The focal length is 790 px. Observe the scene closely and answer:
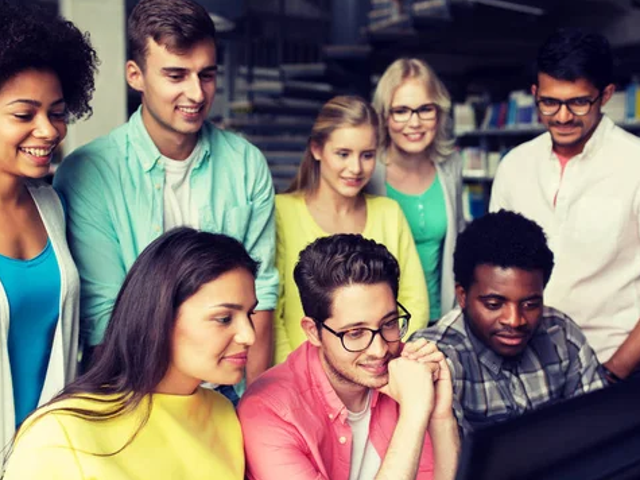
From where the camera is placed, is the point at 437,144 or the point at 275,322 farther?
the point at 437,144

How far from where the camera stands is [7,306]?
1.41m

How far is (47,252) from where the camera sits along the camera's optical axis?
1.54 meters

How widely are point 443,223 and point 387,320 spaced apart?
958mm

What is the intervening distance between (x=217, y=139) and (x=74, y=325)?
2.00ft

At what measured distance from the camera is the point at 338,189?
2203mm

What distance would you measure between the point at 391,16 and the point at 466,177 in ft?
5.00

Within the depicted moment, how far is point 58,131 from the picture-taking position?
150 cm

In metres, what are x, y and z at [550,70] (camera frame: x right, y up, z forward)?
(0.60, 0.44, 2.08)

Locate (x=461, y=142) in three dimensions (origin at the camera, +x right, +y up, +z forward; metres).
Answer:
(1.36, 0.94, 7.66)

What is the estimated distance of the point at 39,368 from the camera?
59.5 inches

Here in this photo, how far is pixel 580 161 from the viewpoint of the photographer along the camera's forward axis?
7.18ft

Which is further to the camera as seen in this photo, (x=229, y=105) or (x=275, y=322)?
(x=229, y=105)

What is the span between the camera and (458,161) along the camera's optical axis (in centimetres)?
261

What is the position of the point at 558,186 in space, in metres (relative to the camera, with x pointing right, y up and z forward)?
(0.66, 0.15, 2.22)

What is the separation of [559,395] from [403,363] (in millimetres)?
692

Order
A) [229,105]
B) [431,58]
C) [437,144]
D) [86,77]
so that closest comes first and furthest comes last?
[86,77] → [437,144] → [229,105] → [431,58]

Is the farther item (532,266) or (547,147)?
(547,147)

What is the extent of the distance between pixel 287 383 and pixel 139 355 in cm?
34

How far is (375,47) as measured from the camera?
20.9ft

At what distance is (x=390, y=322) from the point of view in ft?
5.03

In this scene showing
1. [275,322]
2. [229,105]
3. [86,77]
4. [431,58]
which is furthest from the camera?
[431,58]

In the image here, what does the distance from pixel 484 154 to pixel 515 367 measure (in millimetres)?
5181
